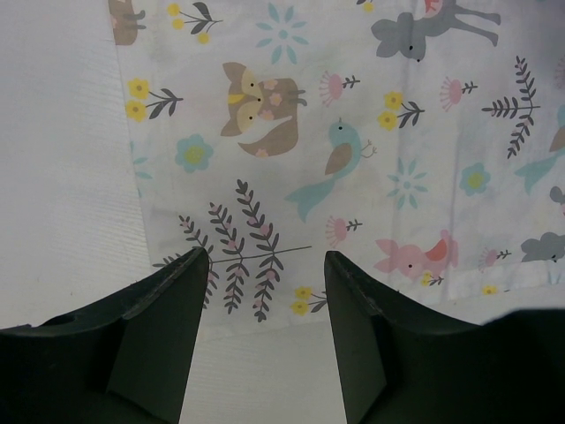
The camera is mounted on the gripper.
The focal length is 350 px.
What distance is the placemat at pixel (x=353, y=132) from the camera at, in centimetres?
Maybe 25.7 cm.
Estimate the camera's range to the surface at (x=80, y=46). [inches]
8.8 in from the camera.
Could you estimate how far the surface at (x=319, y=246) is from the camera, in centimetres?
The surface at (x=319, y=246) sits about 27.0 cm away.
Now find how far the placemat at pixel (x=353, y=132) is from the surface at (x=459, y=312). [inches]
It comes to 7.3 in.
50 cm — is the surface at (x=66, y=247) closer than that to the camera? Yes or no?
Yes
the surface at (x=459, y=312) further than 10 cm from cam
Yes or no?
Yes
